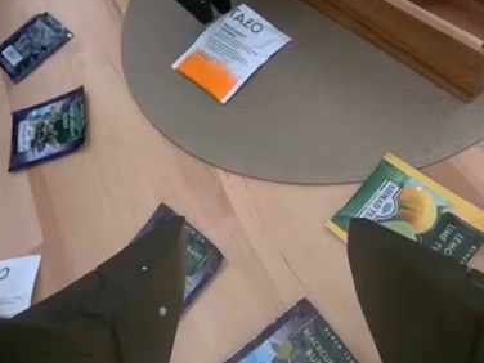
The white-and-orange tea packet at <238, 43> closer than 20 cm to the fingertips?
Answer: Nope.
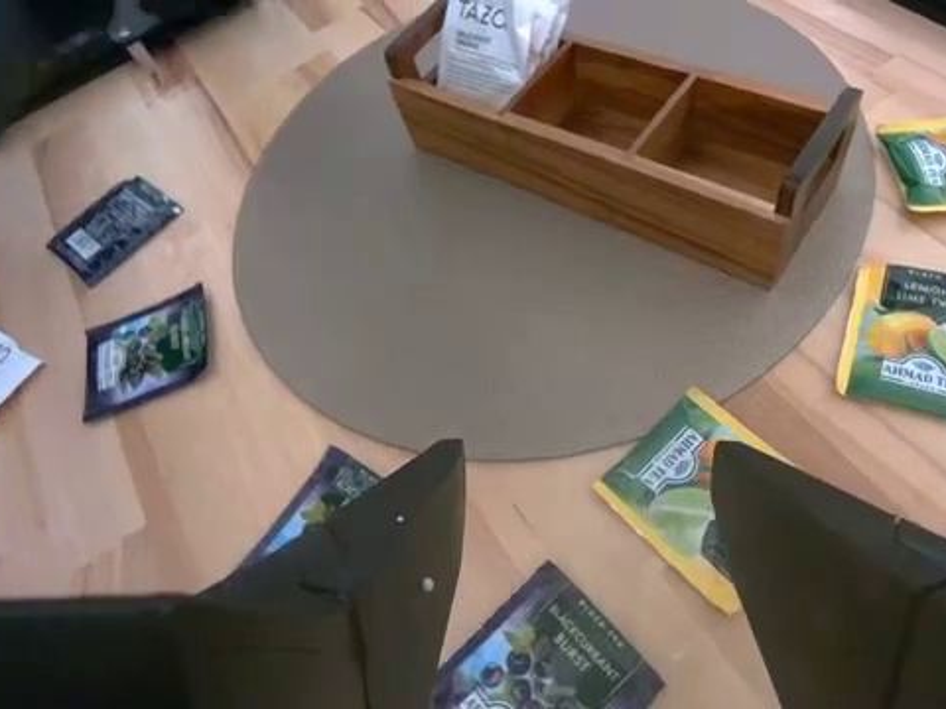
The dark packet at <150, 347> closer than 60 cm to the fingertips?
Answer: Yep.
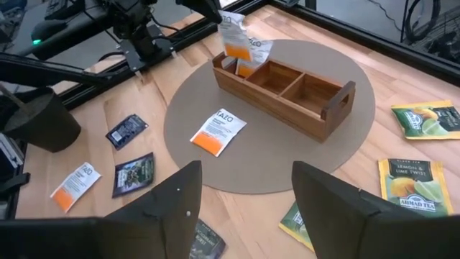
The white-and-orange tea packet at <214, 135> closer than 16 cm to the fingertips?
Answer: Nope.
